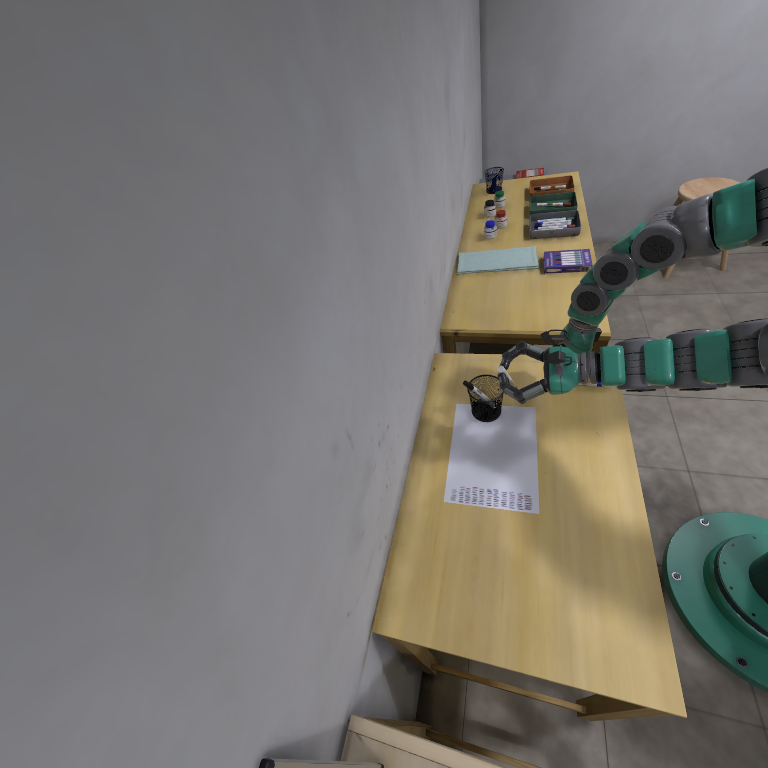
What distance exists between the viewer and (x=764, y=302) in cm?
203.2

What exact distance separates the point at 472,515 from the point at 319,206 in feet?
2.309

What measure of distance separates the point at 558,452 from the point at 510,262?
851mm

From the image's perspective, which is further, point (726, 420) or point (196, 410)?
point (726, 420)

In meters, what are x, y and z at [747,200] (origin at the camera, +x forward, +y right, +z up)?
(0.522, 0.507, 0.256)

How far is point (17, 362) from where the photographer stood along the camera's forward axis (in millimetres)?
190

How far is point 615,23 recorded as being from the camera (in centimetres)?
190.2

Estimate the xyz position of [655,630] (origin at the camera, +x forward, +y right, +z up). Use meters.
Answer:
(0.651, 0.472, -0.429)

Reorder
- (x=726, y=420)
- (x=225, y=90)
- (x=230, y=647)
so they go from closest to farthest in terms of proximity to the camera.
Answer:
(x=225, y=90) < (x=230, y=647) < (x=726, y=420)

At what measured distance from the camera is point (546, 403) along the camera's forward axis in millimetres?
1007

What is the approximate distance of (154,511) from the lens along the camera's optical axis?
26.8cm

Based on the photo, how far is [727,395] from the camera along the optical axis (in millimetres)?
1718

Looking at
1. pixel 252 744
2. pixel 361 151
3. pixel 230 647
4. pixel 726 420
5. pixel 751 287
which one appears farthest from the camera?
pixel 751 287

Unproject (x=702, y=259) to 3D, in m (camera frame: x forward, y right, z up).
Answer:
(2.364, 2.013, 0.787)

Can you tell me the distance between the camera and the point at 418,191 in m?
0.939

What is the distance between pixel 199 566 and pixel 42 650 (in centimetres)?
11.0

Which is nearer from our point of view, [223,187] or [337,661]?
[223,187]

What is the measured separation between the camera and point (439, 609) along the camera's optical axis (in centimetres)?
74.0

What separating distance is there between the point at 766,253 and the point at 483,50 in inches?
81.96

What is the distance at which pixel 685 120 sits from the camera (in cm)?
211.3

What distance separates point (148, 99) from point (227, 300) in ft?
0.465

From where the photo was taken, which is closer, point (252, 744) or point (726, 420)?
point (252, 744)

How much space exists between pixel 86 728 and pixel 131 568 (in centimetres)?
9.1
